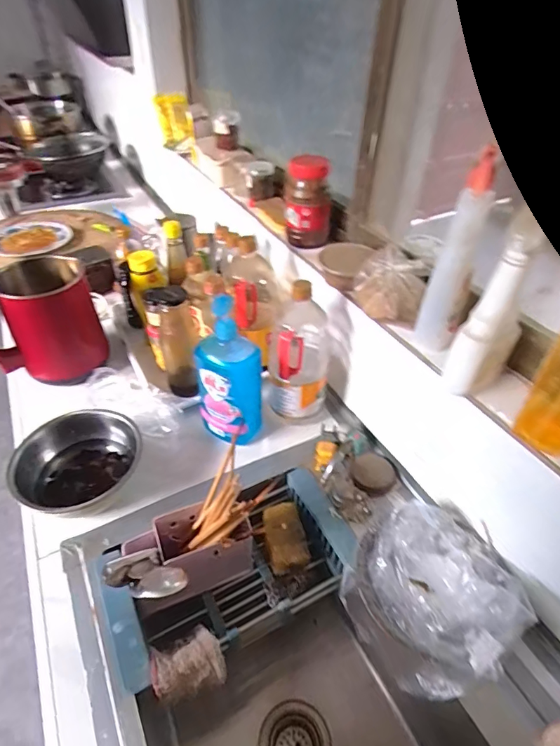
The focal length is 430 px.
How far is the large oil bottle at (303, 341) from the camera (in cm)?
79.9
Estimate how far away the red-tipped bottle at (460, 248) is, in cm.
56.1
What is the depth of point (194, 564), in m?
0.64
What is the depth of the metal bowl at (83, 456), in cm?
74.8
